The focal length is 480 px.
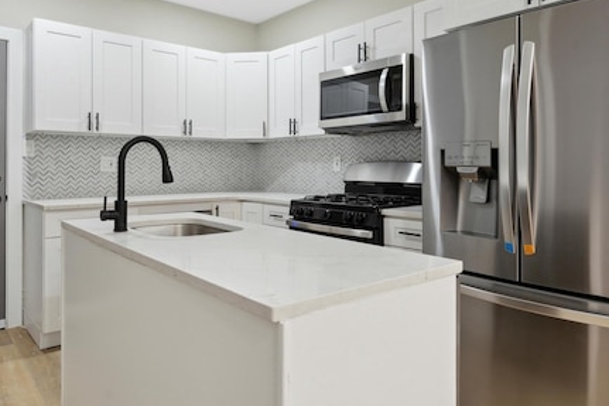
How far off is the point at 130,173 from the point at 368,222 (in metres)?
2.12

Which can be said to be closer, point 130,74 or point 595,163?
point 595,163

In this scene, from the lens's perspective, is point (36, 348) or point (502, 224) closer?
point (502, 224)

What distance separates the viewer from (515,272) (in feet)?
6.55

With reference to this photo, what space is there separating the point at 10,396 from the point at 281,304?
2241mm

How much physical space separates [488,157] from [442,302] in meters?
1.03

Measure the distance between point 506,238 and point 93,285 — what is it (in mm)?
1584

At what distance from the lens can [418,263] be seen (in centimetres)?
120

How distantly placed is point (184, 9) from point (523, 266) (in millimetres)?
3483

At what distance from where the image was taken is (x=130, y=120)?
351cm

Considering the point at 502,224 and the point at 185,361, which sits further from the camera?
the point at 502,224

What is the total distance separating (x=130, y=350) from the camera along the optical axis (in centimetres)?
144

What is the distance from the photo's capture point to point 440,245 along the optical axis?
7.30 feet

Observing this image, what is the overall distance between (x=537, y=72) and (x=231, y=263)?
4.72 feet

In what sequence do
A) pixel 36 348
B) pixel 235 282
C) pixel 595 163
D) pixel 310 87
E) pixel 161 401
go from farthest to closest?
1. pixel 310 87
2. pixel 36 348
3. pixel 595 163
4. pixel 161 401
5. pixel 235 282

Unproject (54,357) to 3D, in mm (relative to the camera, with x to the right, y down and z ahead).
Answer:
(-1522, 933, 2863)

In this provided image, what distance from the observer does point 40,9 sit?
3.28 meters

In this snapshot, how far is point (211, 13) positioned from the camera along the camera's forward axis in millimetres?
4282

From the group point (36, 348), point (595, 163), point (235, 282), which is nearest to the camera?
point (235, 282)

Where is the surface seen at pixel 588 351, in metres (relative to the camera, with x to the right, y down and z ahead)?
(1.02, 0.53, 1.85)

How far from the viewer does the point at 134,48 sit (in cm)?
349

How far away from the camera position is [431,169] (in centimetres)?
224

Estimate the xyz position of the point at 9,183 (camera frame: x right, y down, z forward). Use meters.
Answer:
(-2.08, -0.14, 3.21)
